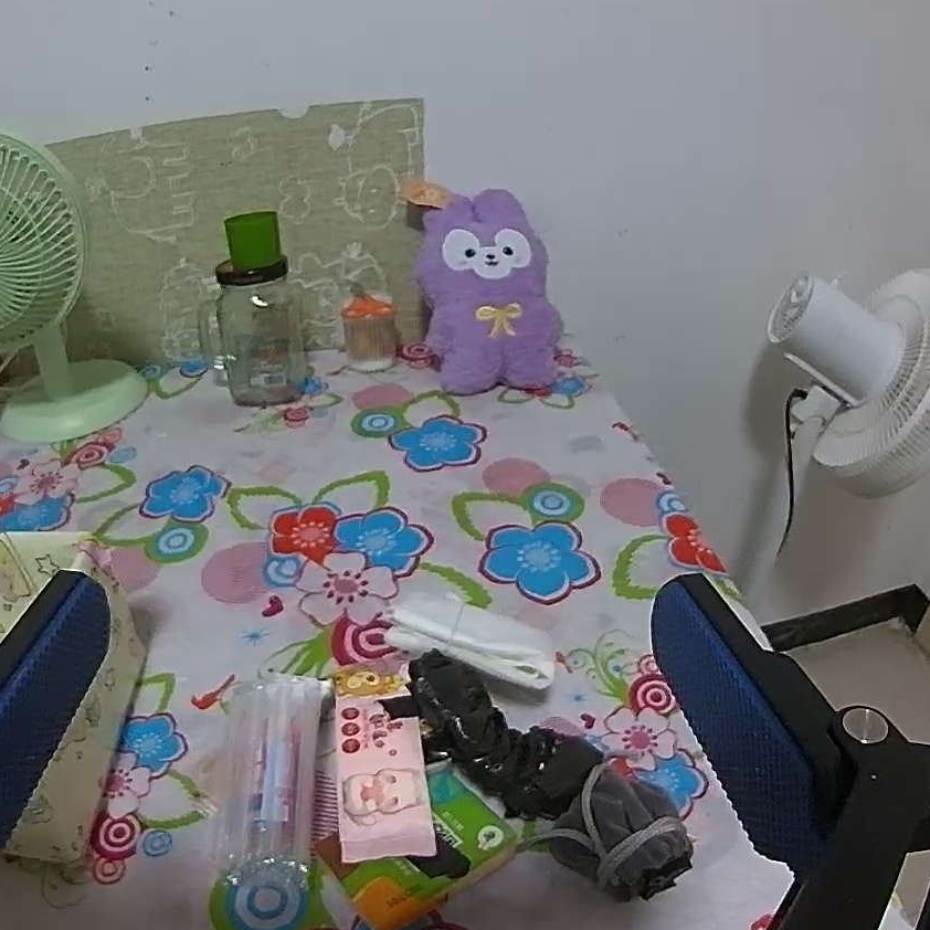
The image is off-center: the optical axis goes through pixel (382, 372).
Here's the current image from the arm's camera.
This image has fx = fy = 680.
Write the position of the white floor fan relative to the camera as x, y, z, in mm, using the axes x right, y down, z forward.
584, -25, 606
how far is the purple plush bunny from the camera along each axis (x right, y down, z forward)? give three numbers in mm.
109, -54, 648
